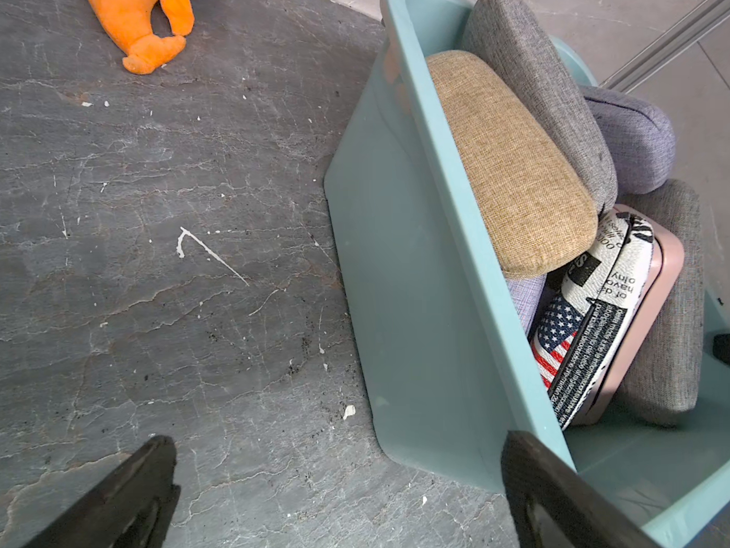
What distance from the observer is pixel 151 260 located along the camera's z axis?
257mm

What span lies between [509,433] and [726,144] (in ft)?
2.662

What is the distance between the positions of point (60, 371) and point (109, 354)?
0.088 ft

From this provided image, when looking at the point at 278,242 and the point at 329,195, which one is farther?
the point at 329,195

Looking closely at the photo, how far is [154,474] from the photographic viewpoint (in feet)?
0.264

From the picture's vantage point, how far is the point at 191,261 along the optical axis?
271 millimetres

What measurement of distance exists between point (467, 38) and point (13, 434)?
372 mm

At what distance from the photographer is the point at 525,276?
0.188 metres

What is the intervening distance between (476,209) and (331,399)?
0.619ft

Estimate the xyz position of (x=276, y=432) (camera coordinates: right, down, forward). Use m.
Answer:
(-0.066, 0.109, 0.259)

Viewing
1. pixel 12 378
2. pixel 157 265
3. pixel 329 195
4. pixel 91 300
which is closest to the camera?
pixel 12 378

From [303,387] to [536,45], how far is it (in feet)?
0.897

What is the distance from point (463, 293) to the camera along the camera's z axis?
0.180 metres

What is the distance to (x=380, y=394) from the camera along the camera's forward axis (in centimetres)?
27.7

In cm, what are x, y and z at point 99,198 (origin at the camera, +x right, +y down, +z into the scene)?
(-20.4, -5.4, 25.3)

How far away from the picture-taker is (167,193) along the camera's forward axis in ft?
0.919

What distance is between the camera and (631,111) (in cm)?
23.7

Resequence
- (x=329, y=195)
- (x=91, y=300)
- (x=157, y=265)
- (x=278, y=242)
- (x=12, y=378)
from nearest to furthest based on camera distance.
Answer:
1. (x=12, y=378)
2. (x=91, y=300)
3. (x=157, y=265)
4. (x=278, y=242)
5. (x=329, y=195)

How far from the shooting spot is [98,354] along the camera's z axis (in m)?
0.221

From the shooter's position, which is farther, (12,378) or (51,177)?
(51,177)

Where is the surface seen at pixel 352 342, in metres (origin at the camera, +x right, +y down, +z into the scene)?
(-0.012, 0.056, 0.314)

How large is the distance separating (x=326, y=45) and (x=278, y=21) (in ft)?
0.213

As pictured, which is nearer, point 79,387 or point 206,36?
point 79,387
